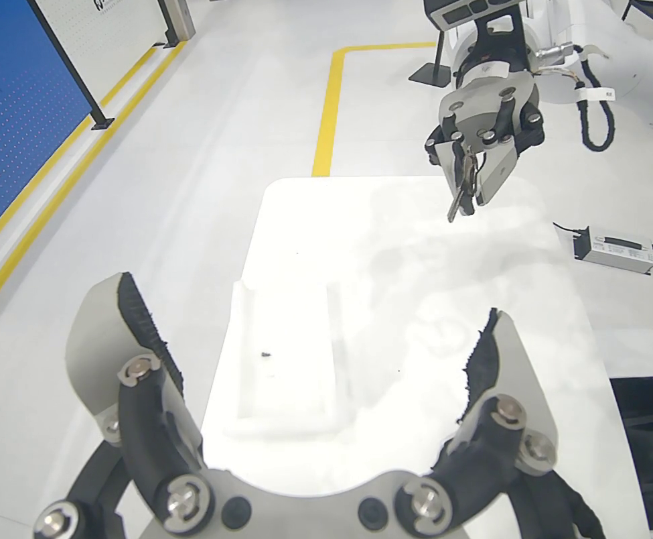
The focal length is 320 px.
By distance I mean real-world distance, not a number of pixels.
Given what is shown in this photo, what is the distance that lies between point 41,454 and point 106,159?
181.5 cm

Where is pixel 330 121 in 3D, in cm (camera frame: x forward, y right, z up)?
(206.8, 2.4, 93.2)

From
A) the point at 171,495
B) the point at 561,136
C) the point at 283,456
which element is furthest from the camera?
the point at 561,136

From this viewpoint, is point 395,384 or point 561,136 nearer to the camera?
point 395,384

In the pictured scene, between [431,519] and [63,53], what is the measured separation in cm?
297.2

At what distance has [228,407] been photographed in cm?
42.6

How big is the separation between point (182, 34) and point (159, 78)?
2.783 feet

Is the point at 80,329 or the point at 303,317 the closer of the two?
the point at 80,329

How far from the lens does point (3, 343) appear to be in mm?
1269

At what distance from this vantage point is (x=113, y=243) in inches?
62.29

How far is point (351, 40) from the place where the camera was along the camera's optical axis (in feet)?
9.203

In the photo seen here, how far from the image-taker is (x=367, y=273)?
1.964 ft

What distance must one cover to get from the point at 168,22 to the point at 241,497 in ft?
13.859

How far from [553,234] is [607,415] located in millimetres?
332

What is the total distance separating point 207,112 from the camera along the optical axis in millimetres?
2296

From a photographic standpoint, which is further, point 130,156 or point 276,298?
point 130,156

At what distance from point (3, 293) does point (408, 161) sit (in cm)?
220.0

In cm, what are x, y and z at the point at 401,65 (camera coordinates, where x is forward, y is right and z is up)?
(244.2, 55.6, 151.2)

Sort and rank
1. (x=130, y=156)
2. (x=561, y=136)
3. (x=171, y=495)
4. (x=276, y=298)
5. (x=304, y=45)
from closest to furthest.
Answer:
(x=171, y=495) < (x=276, y=298) < (x=561, y=136) < (x=130, y=156) < (x=304, y=45)

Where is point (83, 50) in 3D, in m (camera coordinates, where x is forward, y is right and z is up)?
(2.142, -1.720, 1.562)

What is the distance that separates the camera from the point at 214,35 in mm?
3256

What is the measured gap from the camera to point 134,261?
1.497m

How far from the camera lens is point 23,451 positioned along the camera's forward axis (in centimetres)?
98.7
